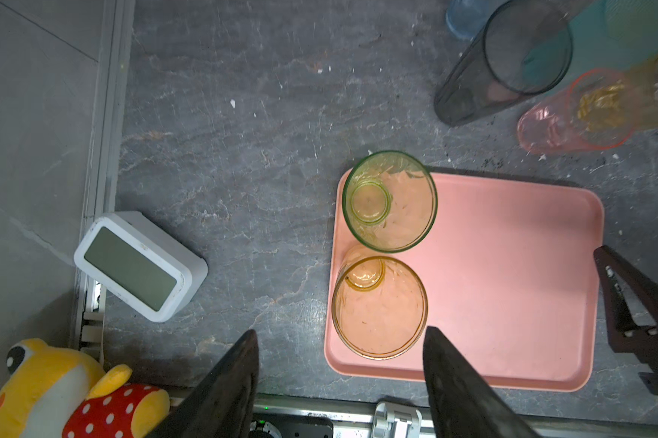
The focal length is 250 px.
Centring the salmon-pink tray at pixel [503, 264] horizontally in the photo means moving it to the left.
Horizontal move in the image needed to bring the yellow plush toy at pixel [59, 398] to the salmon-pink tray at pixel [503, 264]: right.
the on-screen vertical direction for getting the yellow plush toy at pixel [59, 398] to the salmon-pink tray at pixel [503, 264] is up
